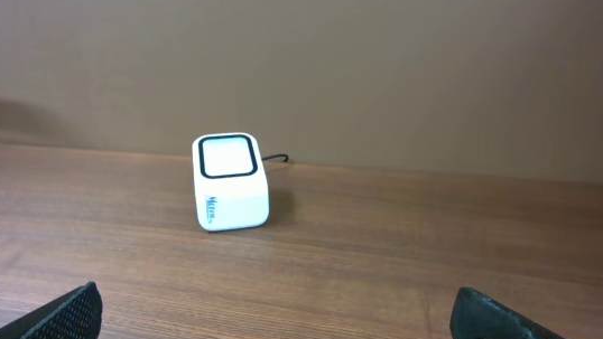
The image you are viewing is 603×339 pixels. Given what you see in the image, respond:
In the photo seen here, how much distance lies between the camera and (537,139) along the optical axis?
579mm

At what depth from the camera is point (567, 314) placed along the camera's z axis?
13.63 inches

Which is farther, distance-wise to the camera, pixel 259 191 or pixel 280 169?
pixel 280 169

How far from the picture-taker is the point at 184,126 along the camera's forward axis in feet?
2.119

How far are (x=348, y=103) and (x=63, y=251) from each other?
0.447 m

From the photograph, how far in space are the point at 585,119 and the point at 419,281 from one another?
39.4 centimetres

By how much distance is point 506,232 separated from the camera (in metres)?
0.465

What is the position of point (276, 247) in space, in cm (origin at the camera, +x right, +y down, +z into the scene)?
(-3.0, 9.1, 42.3)

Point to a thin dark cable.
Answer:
[276, 156]

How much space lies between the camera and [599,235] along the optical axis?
0.467 meters

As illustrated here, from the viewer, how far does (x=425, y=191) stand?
558 mm

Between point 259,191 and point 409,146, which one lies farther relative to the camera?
point 409,146

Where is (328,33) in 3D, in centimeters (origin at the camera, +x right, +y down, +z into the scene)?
(4.0, -20.4, 54.7)

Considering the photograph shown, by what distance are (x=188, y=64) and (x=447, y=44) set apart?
401 millimetres

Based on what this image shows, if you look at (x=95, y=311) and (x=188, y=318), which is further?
(x=188, y=318)

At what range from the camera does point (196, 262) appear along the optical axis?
39.2 centimetres

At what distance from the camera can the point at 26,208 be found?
483 mm

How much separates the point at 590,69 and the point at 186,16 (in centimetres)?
58.9
